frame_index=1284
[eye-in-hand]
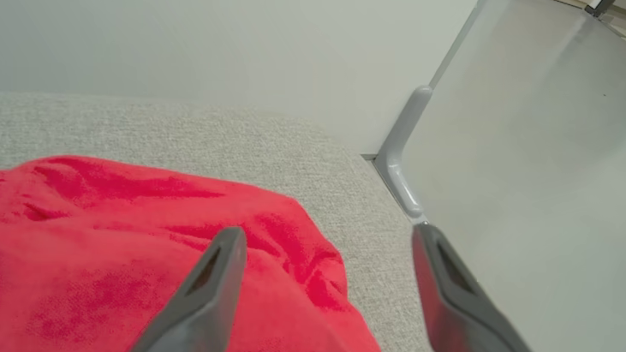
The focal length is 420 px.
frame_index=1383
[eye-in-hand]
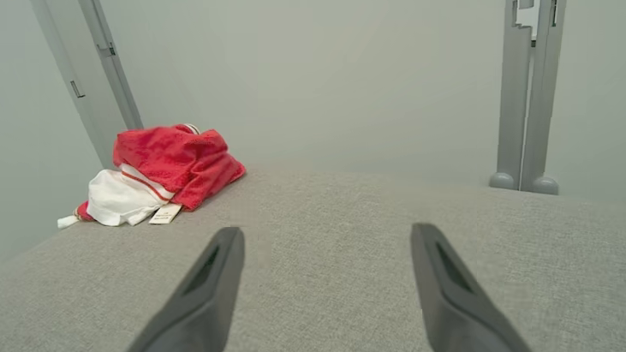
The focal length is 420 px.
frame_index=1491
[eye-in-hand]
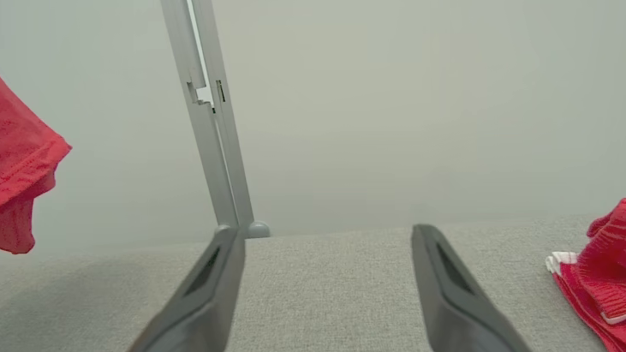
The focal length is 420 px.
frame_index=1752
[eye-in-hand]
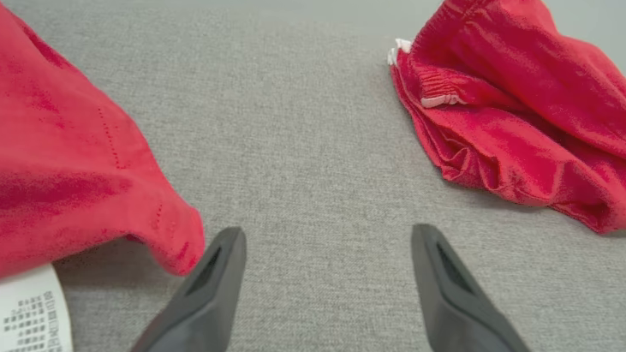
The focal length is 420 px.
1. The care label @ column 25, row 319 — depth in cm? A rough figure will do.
13
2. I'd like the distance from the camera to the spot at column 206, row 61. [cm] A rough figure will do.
27
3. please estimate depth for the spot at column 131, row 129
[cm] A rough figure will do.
19
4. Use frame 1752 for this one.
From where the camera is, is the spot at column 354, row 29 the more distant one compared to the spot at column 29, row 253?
yes
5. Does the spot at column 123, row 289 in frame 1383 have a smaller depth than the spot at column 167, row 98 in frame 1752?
no
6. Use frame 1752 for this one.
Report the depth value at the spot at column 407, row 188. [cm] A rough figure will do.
22
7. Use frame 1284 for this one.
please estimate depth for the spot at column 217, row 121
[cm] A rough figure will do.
29
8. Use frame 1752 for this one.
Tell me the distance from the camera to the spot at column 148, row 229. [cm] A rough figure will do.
13
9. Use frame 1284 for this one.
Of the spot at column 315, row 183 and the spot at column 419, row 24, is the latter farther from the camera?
yes
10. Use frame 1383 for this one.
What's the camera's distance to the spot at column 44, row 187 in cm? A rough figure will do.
86
